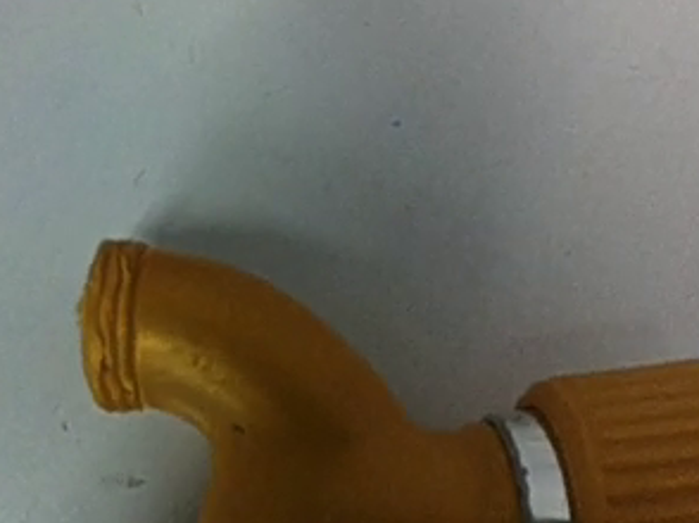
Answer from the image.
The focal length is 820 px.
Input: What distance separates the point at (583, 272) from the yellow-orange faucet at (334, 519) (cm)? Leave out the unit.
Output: 6.0
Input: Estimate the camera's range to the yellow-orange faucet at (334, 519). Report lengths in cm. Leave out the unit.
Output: 7.9
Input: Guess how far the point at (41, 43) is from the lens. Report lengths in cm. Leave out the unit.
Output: 10.9
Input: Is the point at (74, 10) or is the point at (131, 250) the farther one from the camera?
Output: point at (74, 10)
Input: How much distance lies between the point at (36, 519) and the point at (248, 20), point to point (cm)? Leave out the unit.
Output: 7.6
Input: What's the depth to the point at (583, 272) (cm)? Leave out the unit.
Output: 12.0
